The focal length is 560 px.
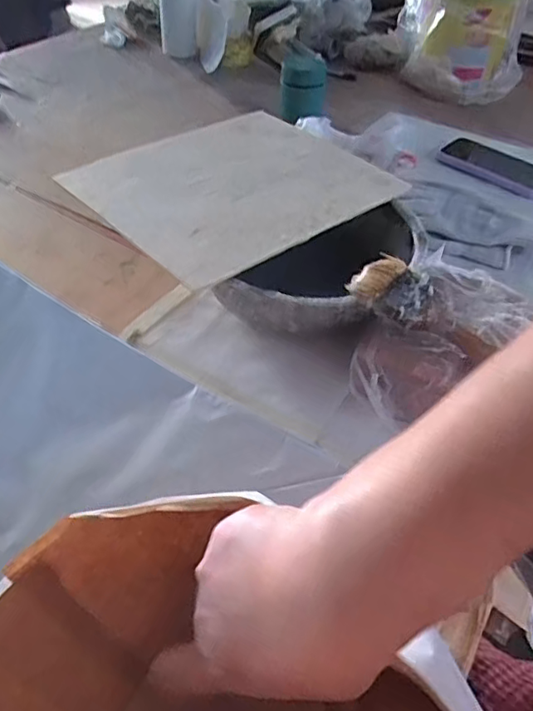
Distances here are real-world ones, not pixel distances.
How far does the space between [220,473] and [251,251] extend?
20.7 cm

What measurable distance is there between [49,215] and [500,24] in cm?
79.0

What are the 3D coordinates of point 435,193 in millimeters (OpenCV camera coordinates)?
(206, -198, 681)

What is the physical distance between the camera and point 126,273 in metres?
0.580

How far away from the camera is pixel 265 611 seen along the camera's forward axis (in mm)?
210

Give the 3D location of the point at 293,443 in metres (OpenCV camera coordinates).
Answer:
(0.019, 0.060, 0.385)

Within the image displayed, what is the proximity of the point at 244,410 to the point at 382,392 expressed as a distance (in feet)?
0.407

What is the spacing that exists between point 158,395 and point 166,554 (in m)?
0.115

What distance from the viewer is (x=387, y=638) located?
195 mm

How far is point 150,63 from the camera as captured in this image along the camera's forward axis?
1.047 m

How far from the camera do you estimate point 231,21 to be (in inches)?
39.89

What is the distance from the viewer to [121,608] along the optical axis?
0.283m

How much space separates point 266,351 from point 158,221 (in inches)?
6.13

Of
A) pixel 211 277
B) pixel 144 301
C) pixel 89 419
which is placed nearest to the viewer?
pixel 89 419

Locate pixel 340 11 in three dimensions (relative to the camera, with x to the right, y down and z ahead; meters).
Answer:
(0.159, -0.735, 1.194)

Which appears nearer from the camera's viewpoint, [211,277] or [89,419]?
[89,419]

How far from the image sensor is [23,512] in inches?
12.53

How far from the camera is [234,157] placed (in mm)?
606

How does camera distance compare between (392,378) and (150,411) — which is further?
(392,378)

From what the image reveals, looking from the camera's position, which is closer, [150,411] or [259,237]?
[150,411]

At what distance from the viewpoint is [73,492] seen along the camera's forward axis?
1.083ft

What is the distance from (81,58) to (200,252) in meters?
0.799

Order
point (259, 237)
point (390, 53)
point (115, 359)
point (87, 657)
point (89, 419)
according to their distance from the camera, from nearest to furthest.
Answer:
point (87, 657) → point (89, 419) → point (115, 359) → point (259, 237) → point (390, 53)
